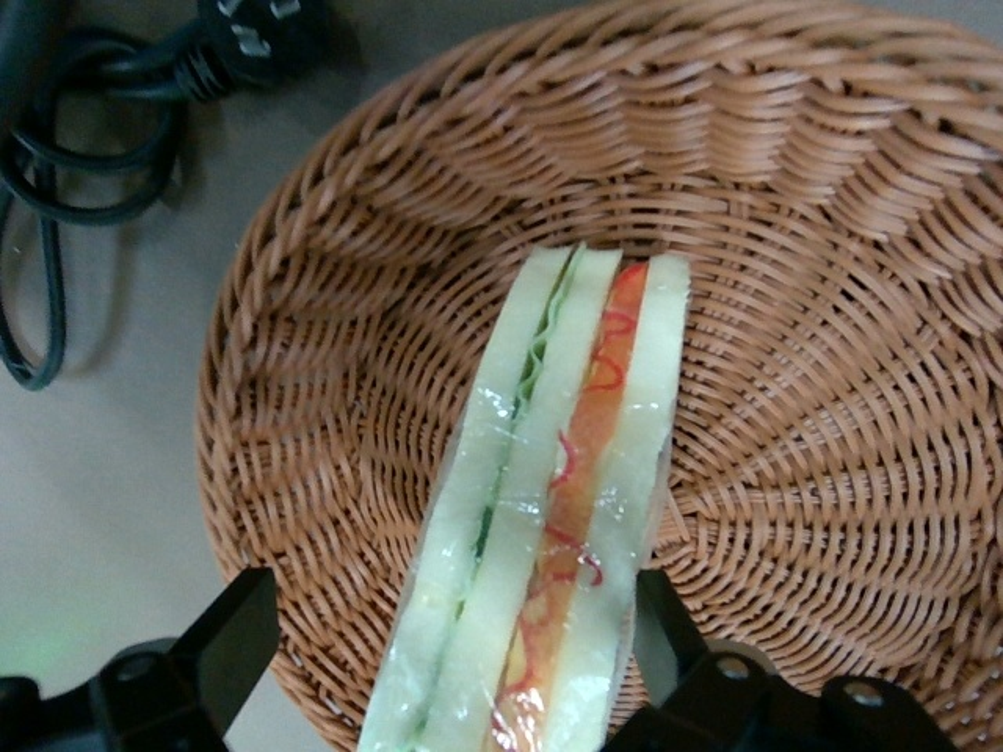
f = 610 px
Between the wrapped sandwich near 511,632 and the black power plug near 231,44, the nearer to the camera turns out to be the wrapped sandwich.
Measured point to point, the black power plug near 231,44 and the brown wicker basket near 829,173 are 179 millimetres apart.
